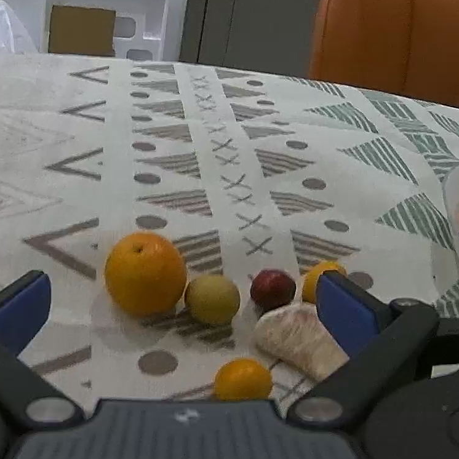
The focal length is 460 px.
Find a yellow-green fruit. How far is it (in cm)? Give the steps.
Location: (212, 299)
Edges: (184, 300), (240, 300)
Size in the image = 240 − 184 = 56 px
Physical size ≈ 2.8 cm
Depth = focal length × physical size ÷ size in the image = 460 × 2.8 ÷ 56 = 23.0 cm
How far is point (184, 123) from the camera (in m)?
0.39
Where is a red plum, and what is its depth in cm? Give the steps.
Location: (272, 289)
Edges: (249, 297), (293, 279)
Size in the image = √((293 − 249)² + (297 − 279)²) = 48 px
Physical size ≈ 2.5 cm
Depth = focal length × physical size ÷ size in the image = 460 × 2.5 ÷ 48 = 24.0 cm
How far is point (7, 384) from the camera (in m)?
0.06
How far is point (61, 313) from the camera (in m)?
0.22
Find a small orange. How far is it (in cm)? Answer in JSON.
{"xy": [243, 379], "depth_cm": 18.0}
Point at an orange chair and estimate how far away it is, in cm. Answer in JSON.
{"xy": [405, 40], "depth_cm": 76.7}
